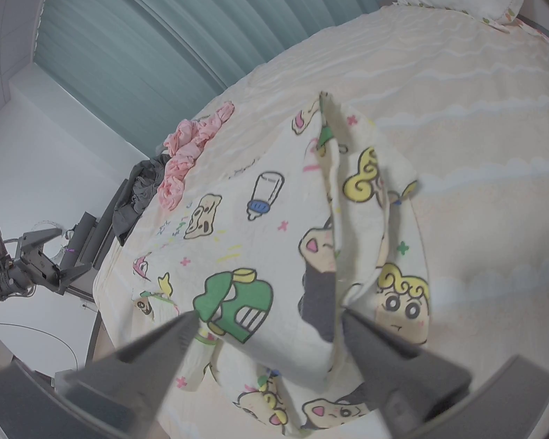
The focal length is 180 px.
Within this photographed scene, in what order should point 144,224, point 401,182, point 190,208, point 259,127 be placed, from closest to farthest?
point 401,182 < point 190,208 < point 259,127 < point 144,224

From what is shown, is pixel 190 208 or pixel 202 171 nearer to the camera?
pixel 190 208

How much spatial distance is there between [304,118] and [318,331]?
0.12 m

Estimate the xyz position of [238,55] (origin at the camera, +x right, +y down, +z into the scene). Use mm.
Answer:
(-251, -1231, 1042)

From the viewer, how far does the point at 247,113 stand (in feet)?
1.36

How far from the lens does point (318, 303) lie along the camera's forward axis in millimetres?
76

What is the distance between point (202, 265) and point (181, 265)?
1.9 cm

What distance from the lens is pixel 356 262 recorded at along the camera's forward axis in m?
0.09

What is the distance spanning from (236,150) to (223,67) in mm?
1384

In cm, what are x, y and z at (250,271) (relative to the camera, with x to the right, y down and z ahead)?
(-1.4, 3.0, 10.3)

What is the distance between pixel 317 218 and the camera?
0.09m

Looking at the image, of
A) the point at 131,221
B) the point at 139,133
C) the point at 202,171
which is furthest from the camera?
the point at 139,133

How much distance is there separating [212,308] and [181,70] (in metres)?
1.83

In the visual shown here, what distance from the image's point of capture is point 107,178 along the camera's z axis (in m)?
1.74

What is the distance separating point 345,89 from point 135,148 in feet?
9.24

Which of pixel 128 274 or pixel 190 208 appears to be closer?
pixel 190 208

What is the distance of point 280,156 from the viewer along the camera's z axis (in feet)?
0.40

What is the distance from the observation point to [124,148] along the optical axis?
186.2 cm

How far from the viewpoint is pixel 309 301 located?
78 mm

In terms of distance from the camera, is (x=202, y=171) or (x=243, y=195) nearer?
(x=243, y=195)

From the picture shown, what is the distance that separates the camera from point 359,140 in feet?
0.33

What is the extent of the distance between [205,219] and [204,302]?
0.08 m

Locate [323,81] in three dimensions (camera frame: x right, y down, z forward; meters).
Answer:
(0.094, -0.255, 0.281)
